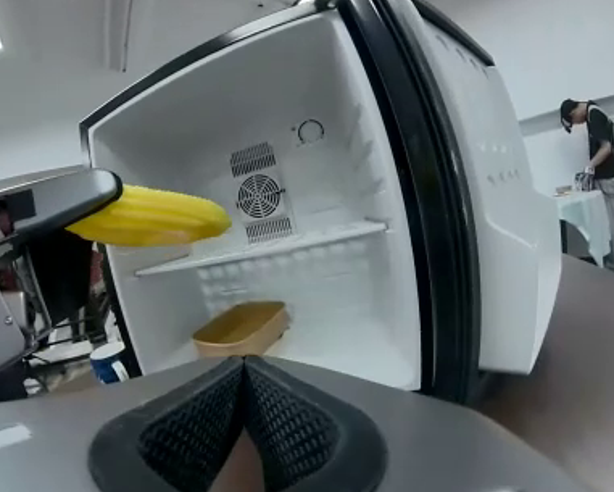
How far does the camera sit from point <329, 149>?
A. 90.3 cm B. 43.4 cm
B
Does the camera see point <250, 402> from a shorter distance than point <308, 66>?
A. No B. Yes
B
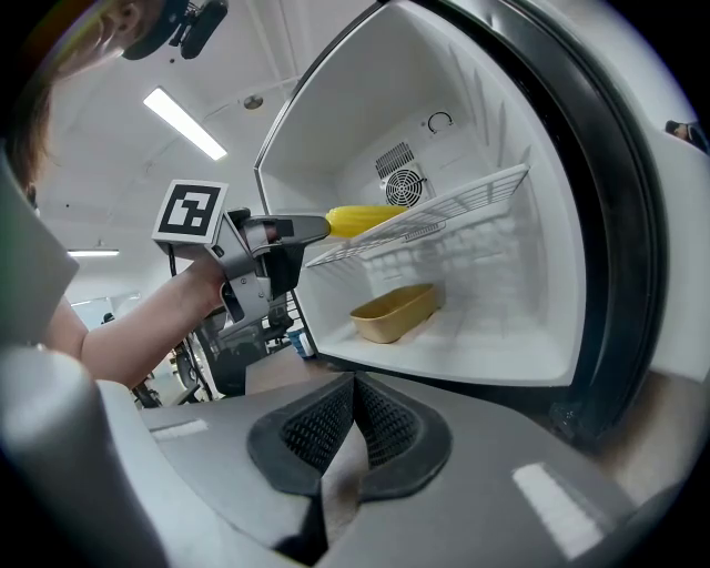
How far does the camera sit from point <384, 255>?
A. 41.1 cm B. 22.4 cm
A
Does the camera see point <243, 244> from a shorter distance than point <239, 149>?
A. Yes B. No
A
